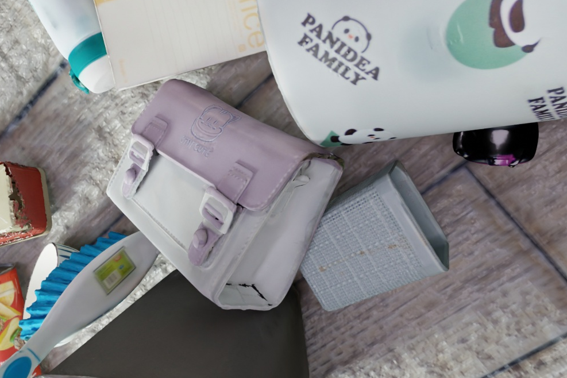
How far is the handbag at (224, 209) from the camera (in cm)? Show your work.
Edges: (123, 154), (309, 246)
Actual size ~ 18.6 cm
Apparent size = sqrt((309 - 123)**2 + (246 - 154)**2) = 208 px
Focal length ~ 530 px
Depth = focal length * actual size / apparent size = 530 * 18.6 / 208 = 47.4 cm
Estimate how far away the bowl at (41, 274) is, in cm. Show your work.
Edges: (59, 244), (54, 347)
Actual size ~ 11.8 cm
Apparent size = sqrt((59 - 54)**2 + (347 - 244)**2) = 103 px
Depth = focal length * actual size / apparent size = 530 * 11.8 / 103 = 60.7 cm
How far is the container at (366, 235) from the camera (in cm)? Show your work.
Edges: (309, 284), (430, 209)
Actual size ~ 12.7 cm
Apparent size = sqrt((430 - 309)**2 + (284 - 209)**2) = 142 px
Depth = focal length * actual size / apparent size = 530 * 12.7 / 142 = 47.4 cm
